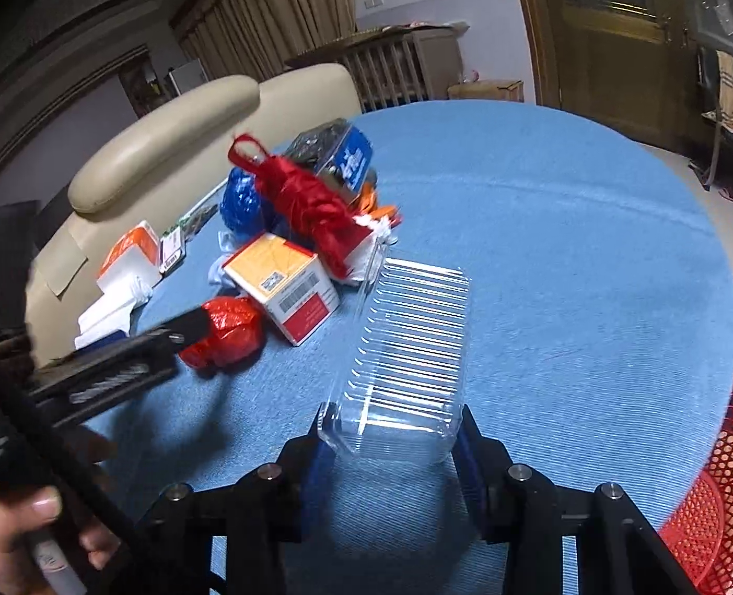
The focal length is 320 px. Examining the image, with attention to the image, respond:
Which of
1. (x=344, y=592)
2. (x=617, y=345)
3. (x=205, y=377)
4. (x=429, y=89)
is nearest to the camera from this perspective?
(x=344, y=592)

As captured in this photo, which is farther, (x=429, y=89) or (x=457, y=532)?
(x=429, y=89)

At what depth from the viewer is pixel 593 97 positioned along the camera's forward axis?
1.530 m

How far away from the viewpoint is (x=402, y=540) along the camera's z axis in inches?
4.34

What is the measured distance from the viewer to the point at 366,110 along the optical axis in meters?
2.041

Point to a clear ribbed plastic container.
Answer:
(411, 344)

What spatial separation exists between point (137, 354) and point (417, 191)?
28.4cm

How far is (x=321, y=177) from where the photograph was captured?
0.235m

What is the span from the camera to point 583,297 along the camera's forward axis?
167mm

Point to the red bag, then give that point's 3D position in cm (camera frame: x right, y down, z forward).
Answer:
(226,331), at (-9.0, 2.0, 19.2)

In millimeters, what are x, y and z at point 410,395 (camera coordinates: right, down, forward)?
(14, 31, 97)

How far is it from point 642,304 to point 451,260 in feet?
0.457

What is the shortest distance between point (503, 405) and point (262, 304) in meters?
0.146

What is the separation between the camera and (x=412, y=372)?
10.1 centimetres

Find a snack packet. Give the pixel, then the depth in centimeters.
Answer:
(338, 154), 23.8 centimeters

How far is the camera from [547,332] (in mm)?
160

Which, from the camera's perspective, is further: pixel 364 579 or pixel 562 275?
pixel 562 275

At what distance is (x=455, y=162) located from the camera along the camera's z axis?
345 millimetres

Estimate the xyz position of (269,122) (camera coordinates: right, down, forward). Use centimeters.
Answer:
(-25.4, -45.2, 71.4)

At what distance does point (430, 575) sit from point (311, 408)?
112mm
